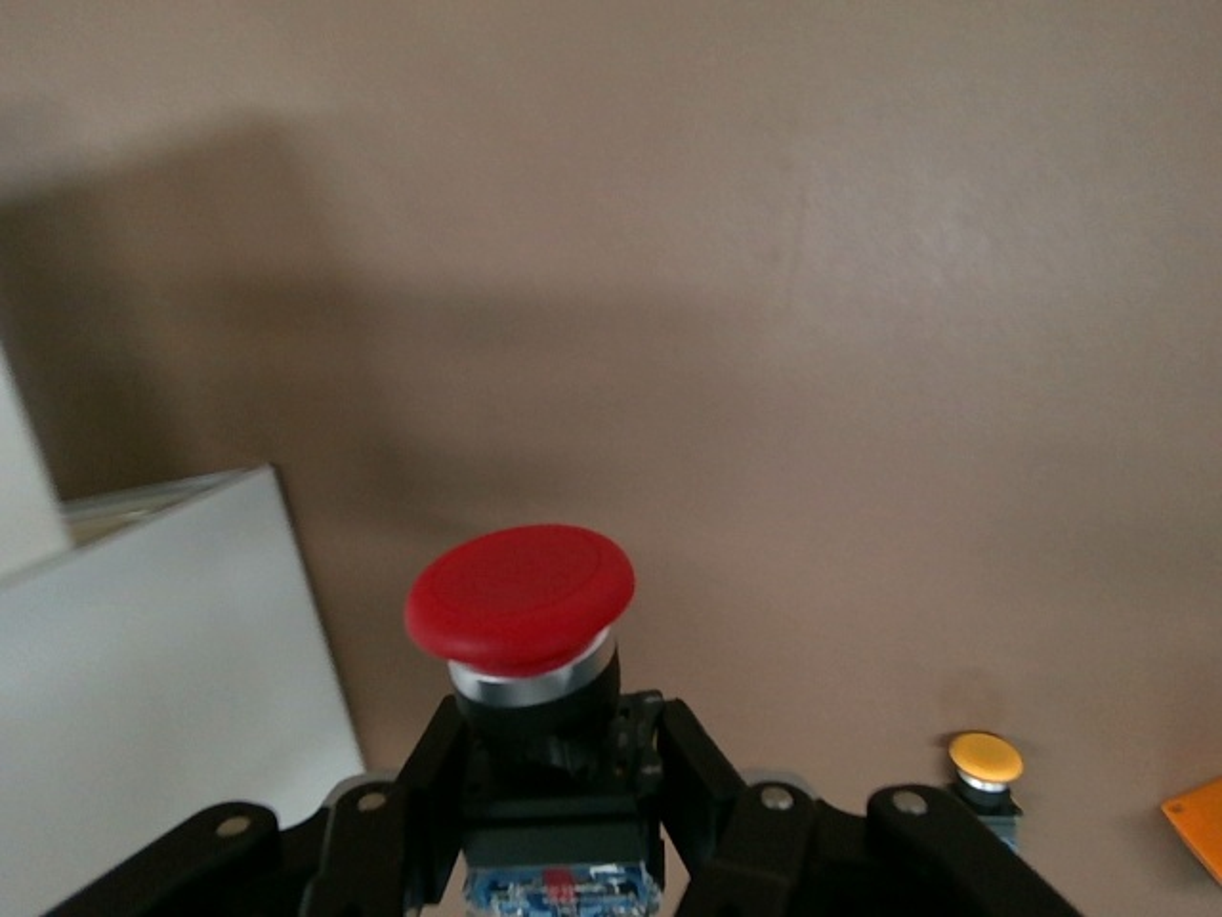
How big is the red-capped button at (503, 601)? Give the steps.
Physical span ≈ 3.6 cm
Edges: (407, 601), (629, 601)
Span in pixels = 629 - 407 = 222 px
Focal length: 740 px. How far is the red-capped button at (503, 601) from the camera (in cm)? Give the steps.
Distance from the camera = focal length × physical span / span in pixels = 740 × 3.6 / 222 = 12.0 cm
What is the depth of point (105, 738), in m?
0.316
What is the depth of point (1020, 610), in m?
0.433
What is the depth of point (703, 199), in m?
0.397
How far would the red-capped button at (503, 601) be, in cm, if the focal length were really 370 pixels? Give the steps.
Distance from the camera = focal length × physical span / span in pixels = 370 × 3.6 / 222 = 6.0 cm
